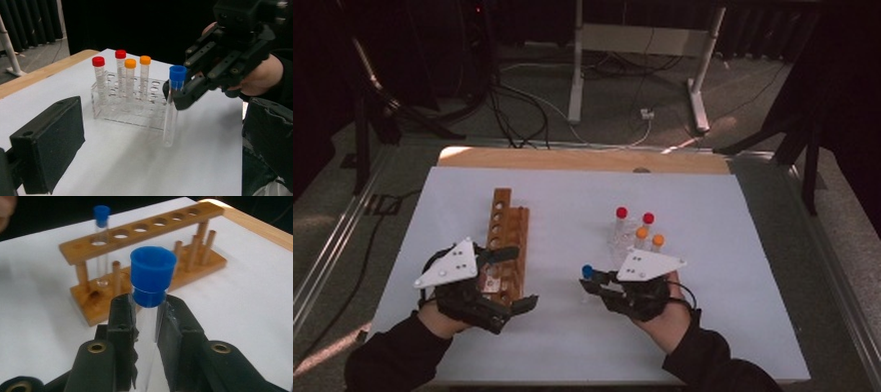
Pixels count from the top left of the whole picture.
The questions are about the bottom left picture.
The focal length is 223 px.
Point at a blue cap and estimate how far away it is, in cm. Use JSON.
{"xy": [152, 275], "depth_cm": 6.4}
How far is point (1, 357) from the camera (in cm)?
25.3
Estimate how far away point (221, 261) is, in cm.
34.7
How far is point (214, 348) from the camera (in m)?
0.072
